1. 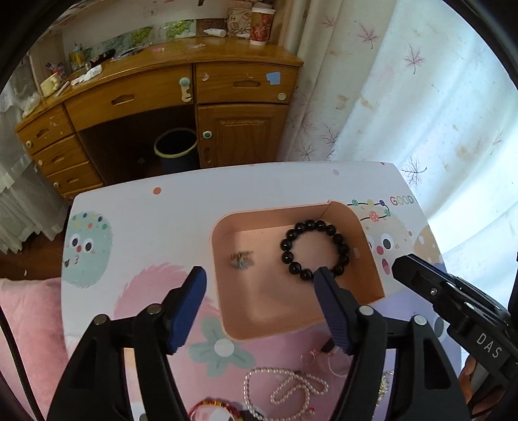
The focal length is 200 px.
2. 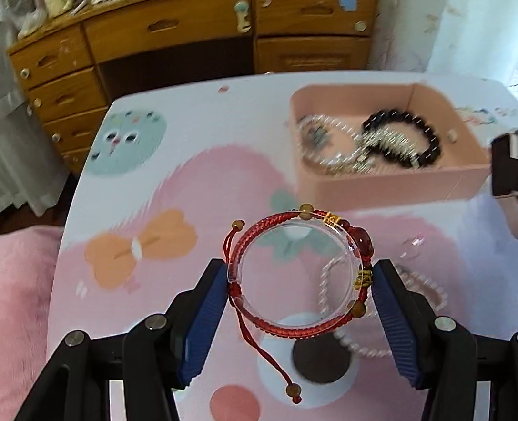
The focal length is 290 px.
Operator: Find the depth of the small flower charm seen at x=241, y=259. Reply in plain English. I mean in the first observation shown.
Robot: 22.5 cm or so.
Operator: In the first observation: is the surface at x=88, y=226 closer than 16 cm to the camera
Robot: No
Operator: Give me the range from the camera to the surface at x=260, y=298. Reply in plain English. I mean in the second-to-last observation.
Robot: The surface at x=260, y=298 sits about 20.9 cm away.
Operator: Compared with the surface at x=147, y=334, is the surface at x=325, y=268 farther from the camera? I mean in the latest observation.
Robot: Yes
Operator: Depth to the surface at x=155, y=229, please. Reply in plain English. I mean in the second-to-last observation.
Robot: 23.4 cm or so.
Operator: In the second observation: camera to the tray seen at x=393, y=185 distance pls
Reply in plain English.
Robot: Roughly 21.4 cm from the viewpoint.
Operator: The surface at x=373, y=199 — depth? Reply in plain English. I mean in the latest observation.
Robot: It's roughly 22.9 cm from the lens.
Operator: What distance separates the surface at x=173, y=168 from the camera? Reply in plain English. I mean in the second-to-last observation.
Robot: Looks like 90.8 cm.
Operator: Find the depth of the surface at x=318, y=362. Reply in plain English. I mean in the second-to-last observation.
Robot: It's roughly 18.0 cm from the lens.
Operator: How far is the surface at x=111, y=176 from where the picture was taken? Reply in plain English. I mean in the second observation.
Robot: It's about 29.0 cm away.
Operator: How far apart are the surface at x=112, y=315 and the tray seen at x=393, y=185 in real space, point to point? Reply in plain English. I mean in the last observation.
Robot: ~24.8 cm
